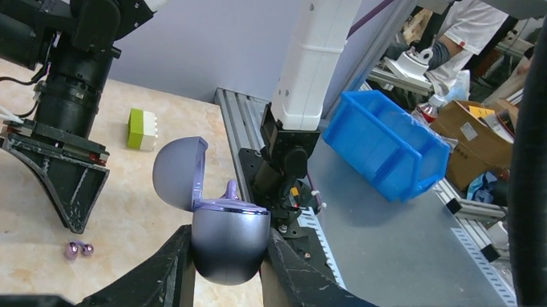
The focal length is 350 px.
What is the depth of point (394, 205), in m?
0.698
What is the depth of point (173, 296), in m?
0.085
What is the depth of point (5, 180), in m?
0.422
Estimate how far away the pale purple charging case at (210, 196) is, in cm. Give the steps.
Real span ~ 5.3 cm
Edge pixels: (180, 139), (252, 276)
Apparent span = sqrt((252 - 180)**2 + (276 - 139)**2) = 155 px
Distance from the camera = focal length * real span / apparent span = 350 * 5.3 / 155 = 12.0 cm
